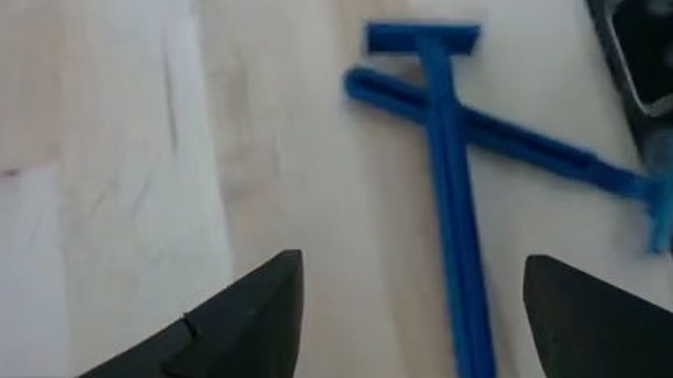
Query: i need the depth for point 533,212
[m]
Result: 0.165
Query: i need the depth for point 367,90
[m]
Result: 0.166
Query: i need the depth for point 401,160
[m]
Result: 0.168
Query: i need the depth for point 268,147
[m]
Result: 0.166
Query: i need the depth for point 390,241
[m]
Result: 0.160
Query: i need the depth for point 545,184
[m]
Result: 0.168
